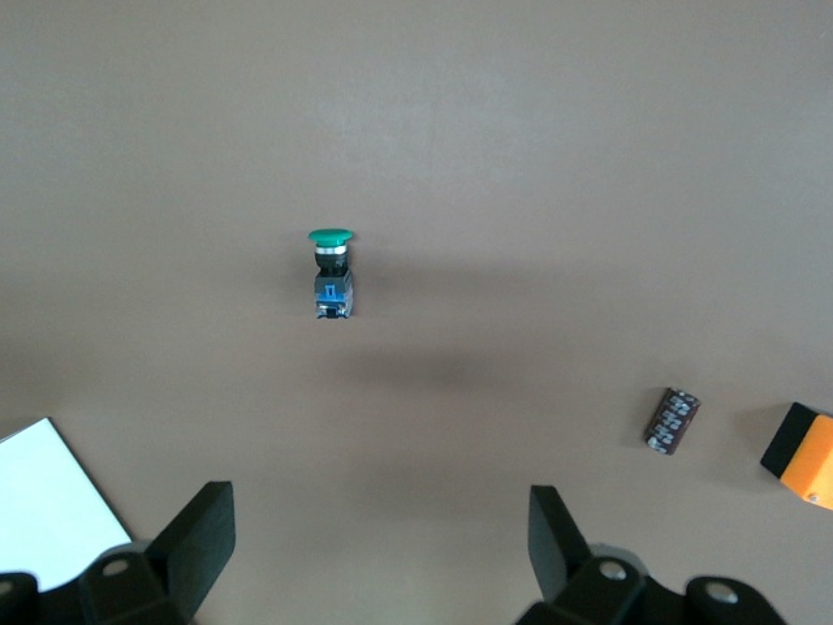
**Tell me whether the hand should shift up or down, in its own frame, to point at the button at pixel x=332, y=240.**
Up.

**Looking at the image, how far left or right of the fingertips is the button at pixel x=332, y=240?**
63 mm to the left.

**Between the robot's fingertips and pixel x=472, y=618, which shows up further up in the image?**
The robot's fingertips.

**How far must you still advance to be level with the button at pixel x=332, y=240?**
290 mm.

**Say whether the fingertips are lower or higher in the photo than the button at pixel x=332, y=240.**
Lower.

